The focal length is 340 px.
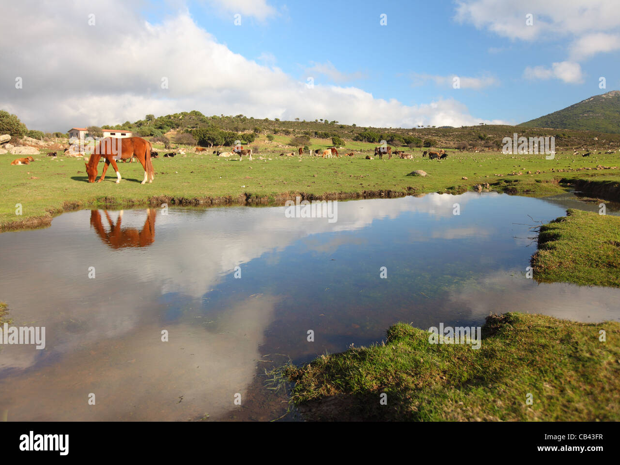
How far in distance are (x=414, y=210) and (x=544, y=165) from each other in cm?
2911

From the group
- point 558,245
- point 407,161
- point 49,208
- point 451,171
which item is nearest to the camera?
point 558,245

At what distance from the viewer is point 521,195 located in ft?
89.7

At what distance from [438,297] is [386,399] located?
16.1 ft

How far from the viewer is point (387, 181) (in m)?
30.5

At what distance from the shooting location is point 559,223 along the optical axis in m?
15.0

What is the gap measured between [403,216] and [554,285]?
1082 centimetres

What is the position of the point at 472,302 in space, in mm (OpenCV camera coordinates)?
(4319, 1848, 8929)

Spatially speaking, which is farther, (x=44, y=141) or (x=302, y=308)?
(x=44, y=141)

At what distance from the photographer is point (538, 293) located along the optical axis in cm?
918

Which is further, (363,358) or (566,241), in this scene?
(566,241)

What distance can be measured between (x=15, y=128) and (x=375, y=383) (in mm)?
83798

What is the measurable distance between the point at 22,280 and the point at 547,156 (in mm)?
65482

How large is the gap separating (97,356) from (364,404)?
5.21 m

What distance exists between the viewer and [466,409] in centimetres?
423

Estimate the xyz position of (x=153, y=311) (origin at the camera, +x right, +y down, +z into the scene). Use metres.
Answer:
(-3.96, 1.99, 8.58)

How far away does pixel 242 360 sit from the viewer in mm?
6548

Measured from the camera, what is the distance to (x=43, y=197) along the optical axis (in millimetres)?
21047

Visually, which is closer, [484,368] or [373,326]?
[484,368]

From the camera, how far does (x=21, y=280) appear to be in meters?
10.2

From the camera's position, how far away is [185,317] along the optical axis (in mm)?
8285

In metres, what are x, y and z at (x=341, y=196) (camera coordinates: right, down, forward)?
(2.36, -2.74, 25.52)

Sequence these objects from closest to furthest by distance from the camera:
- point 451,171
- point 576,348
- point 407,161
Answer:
point 576,348, point 451,171, point 407,161
